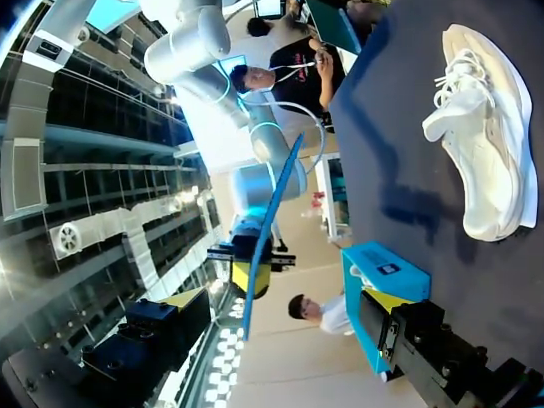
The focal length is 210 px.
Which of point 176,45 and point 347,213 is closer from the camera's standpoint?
point 176,45

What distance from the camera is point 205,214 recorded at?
7021 millimetres

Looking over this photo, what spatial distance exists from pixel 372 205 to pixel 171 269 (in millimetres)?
5700

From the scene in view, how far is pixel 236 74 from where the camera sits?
1.176 metres

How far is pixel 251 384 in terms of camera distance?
147.3cm

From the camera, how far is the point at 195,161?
22.828 feet

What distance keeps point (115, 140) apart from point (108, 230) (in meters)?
2.013

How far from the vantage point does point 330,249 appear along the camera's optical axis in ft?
9.018

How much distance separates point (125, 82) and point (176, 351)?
21.480ft

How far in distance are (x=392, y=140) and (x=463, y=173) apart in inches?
13.46

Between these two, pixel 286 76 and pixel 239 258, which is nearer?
pixel 239 258

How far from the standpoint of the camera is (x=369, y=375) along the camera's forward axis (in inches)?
50.47

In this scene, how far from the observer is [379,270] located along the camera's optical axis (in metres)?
0.490

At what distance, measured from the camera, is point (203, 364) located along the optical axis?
4468 millimetres

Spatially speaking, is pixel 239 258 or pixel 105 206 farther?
pixel 105 206

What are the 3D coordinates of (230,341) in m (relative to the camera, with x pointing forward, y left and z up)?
(5.126, 1.270, -3.963)

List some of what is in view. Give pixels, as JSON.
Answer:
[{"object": "shoe", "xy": [492, 136]}]

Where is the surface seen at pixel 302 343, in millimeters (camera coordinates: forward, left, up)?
(1977, -320, -1557)
